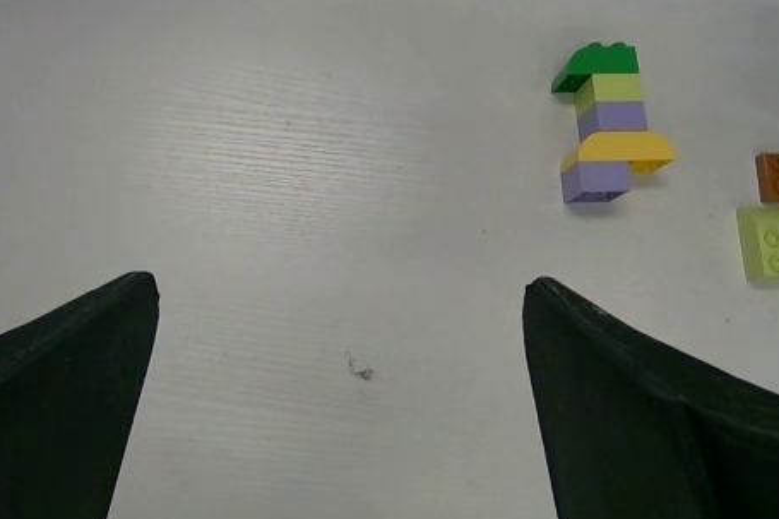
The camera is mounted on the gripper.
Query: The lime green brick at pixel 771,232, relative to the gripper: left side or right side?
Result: Right
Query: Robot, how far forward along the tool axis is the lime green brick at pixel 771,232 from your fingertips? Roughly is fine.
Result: Approximately 17 centimeters
